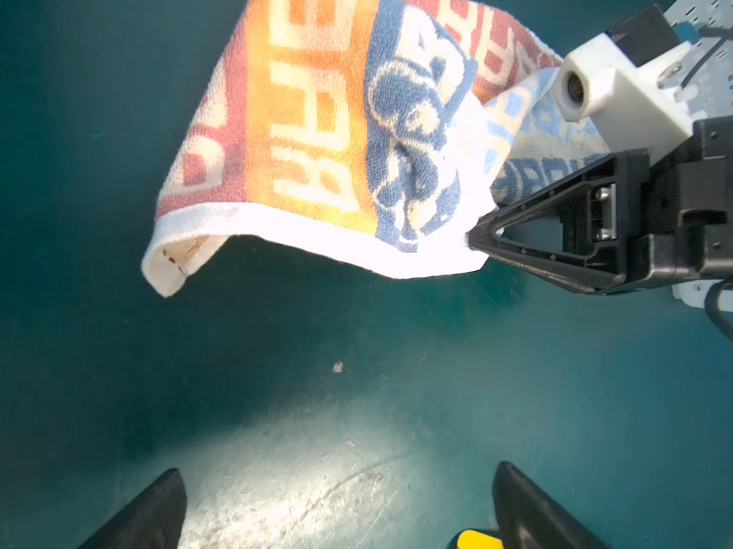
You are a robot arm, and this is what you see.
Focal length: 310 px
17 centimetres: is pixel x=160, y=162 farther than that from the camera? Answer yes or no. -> no
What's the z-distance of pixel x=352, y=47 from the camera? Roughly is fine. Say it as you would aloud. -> twelve centimetres
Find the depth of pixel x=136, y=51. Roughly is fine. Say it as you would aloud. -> thirteen centimetres
